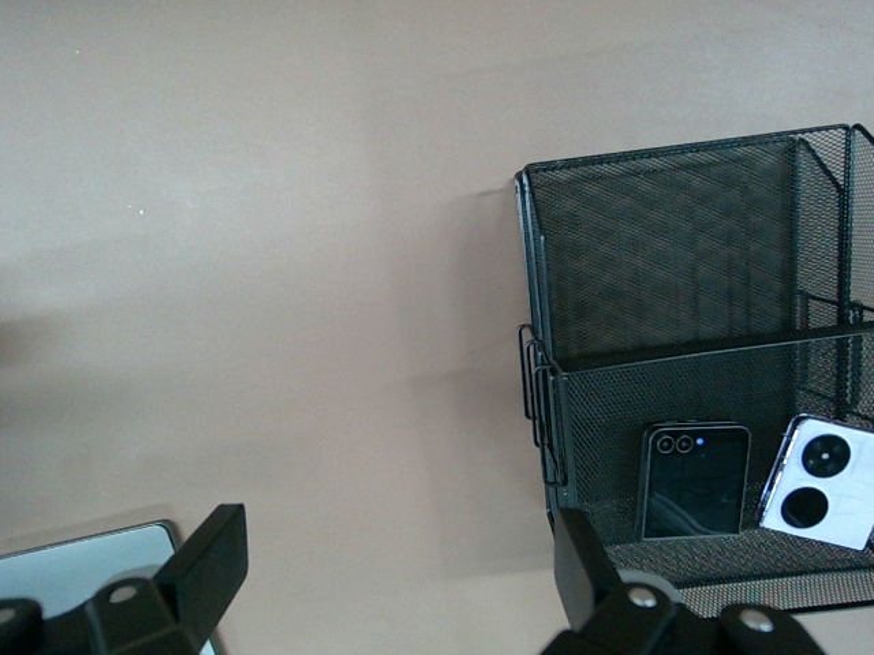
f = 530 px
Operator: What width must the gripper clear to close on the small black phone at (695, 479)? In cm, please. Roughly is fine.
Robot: The small black phone at (695, 479) is approximately 7 centimeters in width.
